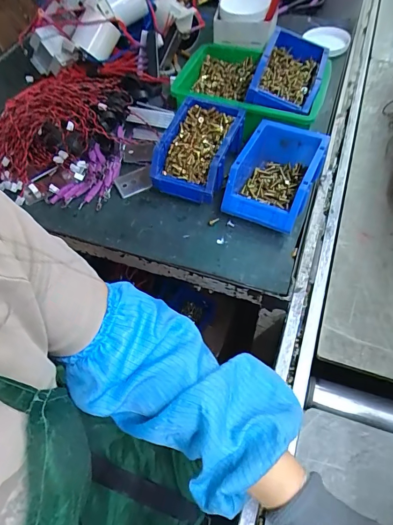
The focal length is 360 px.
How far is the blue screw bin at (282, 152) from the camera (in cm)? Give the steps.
Endpoints: (292, 126), (259, 224)
True span ≈ 15.7 cm
Span in pixels = sqrt((292 - 259)^2 + (224 - 126)^2) = 103 px
Depth = focal length * true span / span in pixels = 360 * 15.7 / 103 = 54.9 cm
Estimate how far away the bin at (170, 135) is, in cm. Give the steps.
Endpoints: (218, 103), (173, 196)
True span ≈ 16.5 cm
Span in pixels = sqrt((218 - 173)^2 + (196 - 103)^2) = 103 px
Depth = focal length * true span / span in pixels = 360 * 16.5 / 103 = 57.7 cm
